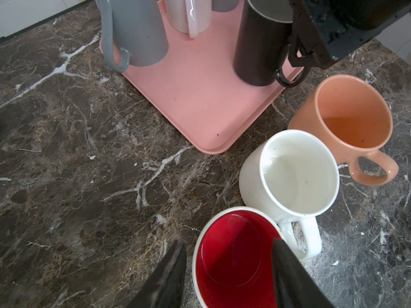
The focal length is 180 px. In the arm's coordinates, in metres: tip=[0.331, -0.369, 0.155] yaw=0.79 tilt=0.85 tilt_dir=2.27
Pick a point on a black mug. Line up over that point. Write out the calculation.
Black mug: at (260, 44)
Going straight down, the gripper lands at: (216, 236)
Offset right in the image ≈ 0.050 m
Offset up in the image ≈ 0.218 m
Image right, in the arm's axes = (cos(yaw), sin(yaw)) = (cos(0.79), sin(0.79)) = (0.704, 0.710)
Image up, in the arm's axes = (-sin(yaw), cos(yaw)) = (-0.710, 0.704)
Move = offset right · image right + offset up · image up = 0.050 · (0.704, 0.710) + 0.218 · (-0.710, 0.704) = (-0.120, 0.189) m
New position = tip + move = (0.331, -0.369) + (-0.120, 0.189) = (0.211, -0.180) m
Length of the move = √((-0.120)² + 0.189²) = 0.224 m
Lined up already (within 0.02 m)? 0.224 ≥ 0.02, so no
